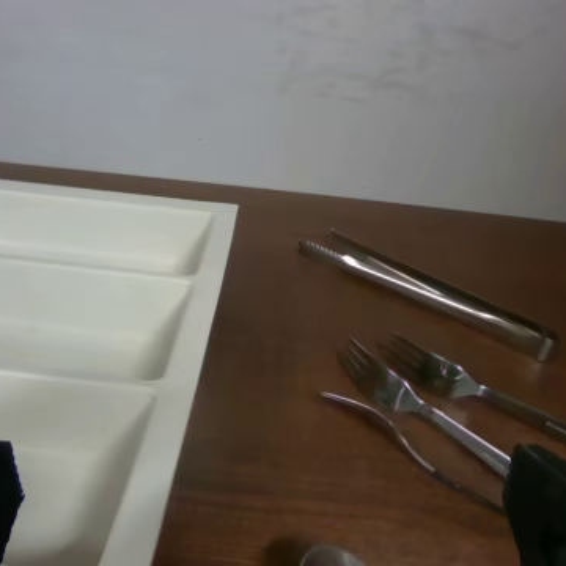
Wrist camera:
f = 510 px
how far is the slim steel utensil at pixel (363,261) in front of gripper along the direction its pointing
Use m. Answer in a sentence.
In the pointing direction, the distance still to close between the jaws and the slim steel utensil at pixel (363,261) is 0.363 m.

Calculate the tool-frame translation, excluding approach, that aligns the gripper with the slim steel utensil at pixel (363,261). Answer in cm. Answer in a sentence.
To center the slim steel utensil at pixel (363,261) on the tool axis, the gripper moves 9.6 cm right and 10.7 cm down.

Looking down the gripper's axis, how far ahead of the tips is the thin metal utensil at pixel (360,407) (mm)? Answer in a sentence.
For the fingertips to be even with the thin metal utensil at pixel (360,407), the arm must advance 189 mm.

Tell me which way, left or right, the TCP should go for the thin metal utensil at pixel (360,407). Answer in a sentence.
For alignment with the thin metal utensil at pixel (360,407), the direction of travel is right.

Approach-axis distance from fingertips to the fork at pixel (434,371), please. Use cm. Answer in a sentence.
The forward offset of the fork at pixel (434,371) from the gripper's fingertips along the gripper's axis is 21.9 cm.

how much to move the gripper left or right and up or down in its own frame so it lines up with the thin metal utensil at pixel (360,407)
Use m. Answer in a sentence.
The alignment correction needed for the thin metal utensil at pixel (360,407) in the gripper's own frame is 0.065 m right and 0.136 m down.

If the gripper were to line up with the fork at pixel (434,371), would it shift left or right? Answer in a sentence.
For alignment with the fork at pixel (434,371), the direction of travel is right.

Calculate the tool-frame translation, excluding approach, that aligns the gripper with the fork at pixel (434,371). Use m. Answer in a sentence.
The in-plane displacement from the gripper axis to the fork at pixel (434,371) amounts to 0.120 m right and 0.129 m down.

